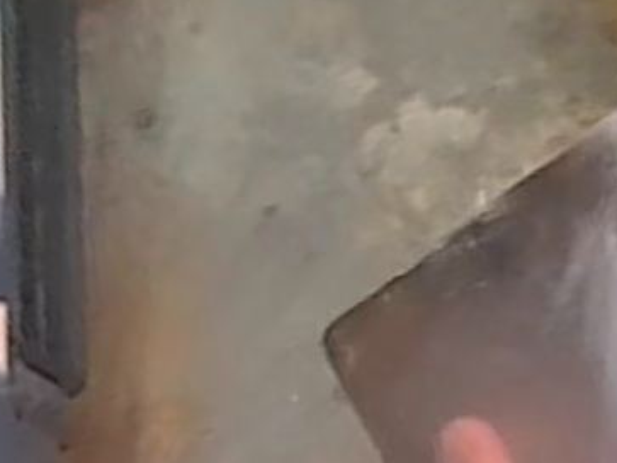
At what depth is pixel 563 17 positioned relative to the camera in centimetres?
183.8

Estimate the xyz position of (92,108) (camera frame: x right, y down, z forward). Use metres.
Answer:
(-0.300, -0.173, 1.890)

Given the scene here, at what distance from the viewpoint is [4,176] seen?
1198 millimetres

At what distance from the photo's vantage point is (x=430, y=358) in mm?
317

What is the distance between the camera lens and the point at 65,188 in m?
1.399

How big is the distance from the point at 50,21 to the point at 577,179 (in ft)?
4.132

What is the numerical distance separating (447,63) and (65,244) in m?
0.713

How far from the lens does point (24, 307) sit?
1262 millimetres

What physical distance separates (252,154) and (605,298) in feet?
5.124

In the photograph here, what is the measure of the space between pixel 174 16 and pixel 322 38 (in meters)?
0.219

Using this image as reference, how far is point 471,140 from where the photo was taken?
175.6 cm

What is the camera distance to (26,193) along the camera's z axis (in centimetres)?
132.1

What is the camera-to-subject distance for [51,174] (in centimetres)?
137.3

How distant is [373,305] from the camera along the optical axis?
0.324m

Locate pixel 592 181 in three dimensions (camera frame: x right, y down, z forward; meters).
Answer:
(0.070, -0.013, 0.301)

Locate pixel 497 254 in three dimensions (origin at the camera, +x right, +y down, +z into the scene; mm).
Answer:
(47, 6, 310)

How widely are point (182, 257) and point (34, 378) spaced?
597 millimetres
